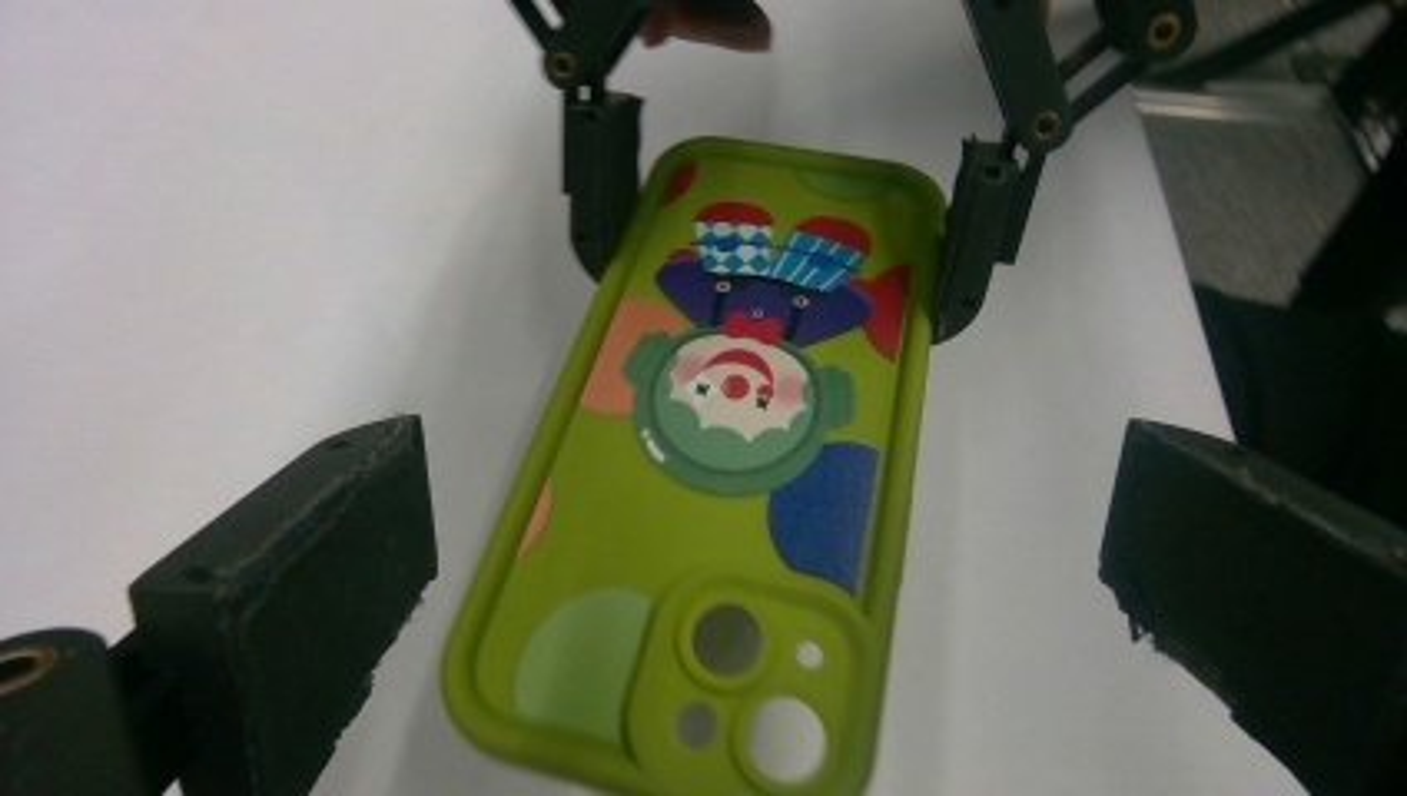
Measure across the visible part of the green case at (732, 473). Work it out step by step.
True size ≈ 7.2 cm
Opposite edges: (534, 444), (908, 500)
Size in the image = √((908 - 534)² + (500 - 444)²) = 378 px
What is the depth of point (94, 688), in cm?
5.3
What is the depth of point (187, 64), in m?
0.288
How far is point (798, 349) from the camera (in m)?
0.153
